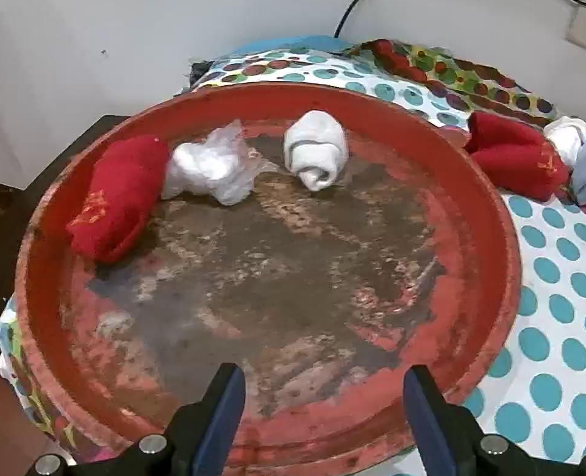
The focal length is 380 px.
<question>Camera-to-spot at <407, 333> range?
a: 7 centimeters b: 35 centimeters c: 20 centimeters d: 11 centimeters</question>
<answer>c</answer>
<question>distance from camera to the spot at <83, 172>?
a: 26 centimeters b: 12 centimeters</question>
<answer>a</answer>
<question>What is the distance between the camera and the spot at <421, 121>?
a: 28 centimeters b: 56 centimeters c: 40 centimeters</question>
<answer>a</answer>
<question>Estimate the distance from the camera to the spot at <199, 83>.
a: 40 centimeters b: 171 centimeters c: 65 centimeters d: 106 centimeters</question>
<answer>a</answer>
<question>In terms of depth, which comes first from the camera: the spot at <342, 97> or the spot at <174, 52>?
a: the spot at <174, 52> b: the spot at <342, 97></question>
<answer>b</answer>
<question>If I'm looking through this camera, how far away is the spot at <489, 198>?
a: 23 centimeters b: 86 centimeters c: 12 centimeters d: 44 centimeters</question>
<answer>a</answer>
